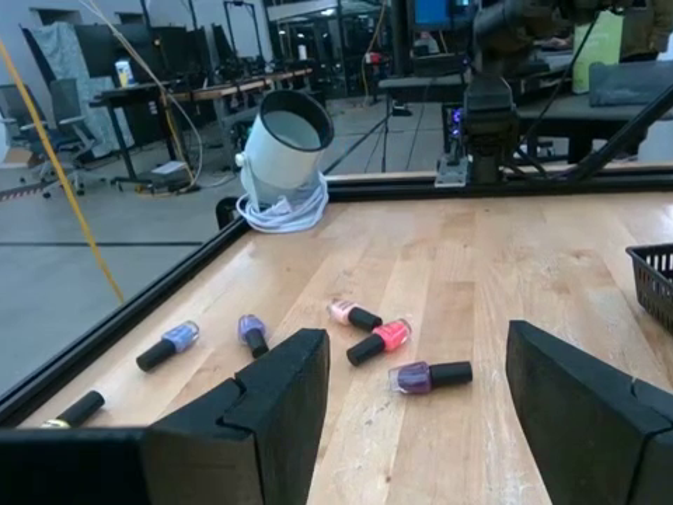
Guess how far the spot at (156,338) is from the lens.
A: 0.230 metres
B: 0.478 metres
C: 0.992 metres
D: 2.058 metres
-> B: 0.478 metres
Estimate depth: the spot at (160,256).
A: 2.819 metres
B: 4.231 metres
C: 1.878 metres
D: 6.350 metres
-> A: 2.819 metres
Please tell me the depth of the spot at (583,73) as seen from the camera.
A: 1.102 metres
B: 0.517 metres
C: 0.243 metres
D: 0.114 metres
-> A: 1.102 metres
